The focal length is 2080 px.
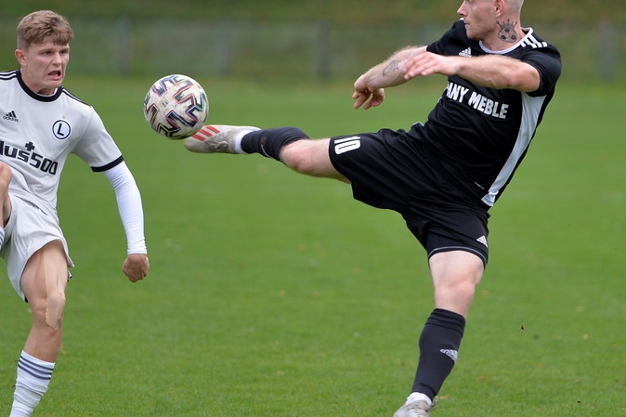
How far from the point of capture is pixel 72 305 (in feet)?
61.5

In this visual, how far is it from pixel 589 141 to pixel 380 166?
116 ft

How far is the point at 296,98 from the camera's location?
67.0m

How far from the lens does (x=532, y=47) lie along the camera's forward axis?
11572mm

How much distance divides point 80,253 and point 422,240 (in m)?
11.6

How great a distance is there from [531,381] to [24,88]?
489cm

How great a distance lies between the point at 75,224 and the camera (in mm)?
26506

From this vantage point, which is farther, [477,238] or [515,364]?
[515,364]

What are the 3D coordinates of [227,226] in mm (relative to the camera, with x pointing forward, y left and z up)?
(27362, 1131, -232)

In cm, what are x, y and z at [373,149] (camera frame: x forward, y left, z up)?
(1250, -37, 36)

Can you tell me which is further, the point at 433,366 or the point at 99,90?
the point at 99,90

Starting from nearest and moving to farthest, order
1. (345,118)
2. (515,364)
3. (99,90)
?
1. (515,364)
2. (345,118)
3. (99,90)

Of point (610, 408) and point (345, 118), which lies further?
point (345, 118)

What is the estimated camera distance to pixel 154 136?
47.3m

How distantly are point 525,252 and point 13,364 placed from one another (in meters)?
11.1

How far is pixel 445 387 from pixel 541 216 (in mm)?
15395

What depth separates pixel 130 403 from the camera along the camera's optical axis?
1327 centimetres

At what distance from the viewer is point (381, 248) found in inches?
998

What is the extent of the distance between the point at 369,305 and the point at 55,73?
28.0 feet

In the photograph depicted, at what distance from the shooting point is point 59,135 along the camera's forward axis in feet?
37.9

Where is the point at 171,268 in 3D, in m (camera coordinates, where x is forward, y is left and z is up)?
(22.11, 1.51, -0.64)

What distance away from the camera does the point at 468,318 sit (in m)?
18.6

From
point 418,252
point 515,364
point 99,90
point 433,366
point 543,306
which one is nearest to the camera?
point 433,366
